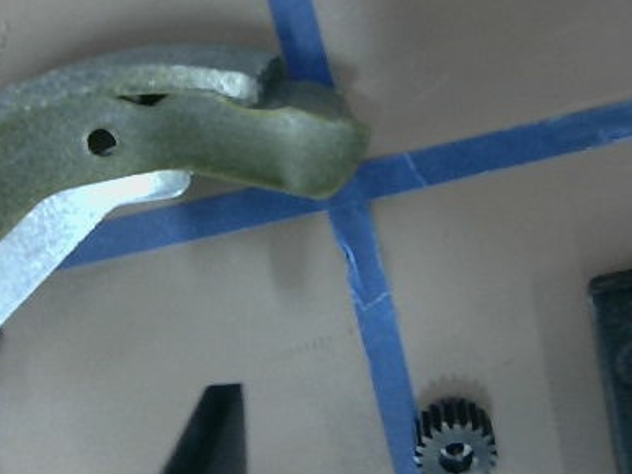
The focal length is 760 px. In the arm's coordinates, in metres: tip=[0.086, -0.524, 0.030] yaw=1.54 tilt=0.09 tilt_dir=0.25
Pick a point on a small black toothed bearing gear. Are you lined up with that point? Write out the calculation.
Small black toothed bearing gear: at (454, 456)
Going straight down, the gripper lands at: (433, 323)
Offset right in the picture ≈ 0.004 m
Offset up in the picture ≈ -0.036 m
Picture right, in the arm's axes = (cos(yaw), sin(yaw)) = (cos(1.54), sin(1.54)) = (0.031, 1.000)
Picture up, in the arm's axes = (-sin(yaw), cos(yaw)) = (-1.000, 0.031)
Move = offset right × picture right + offset up × picture up = 0.004 × (0.031, 1.000) + (-0.036) × (-1.000, 0.031) = (0.036, 0.003) m
Target = tip + move = (0.086, -0.524) + (0.036, 0.003) = (0.122, -0.521) m
Length of the move = √(0.036² + 0.003²) = 0.036 m
Lined up (within 0.02 m)? 0.036 ≥ 0.02, so no
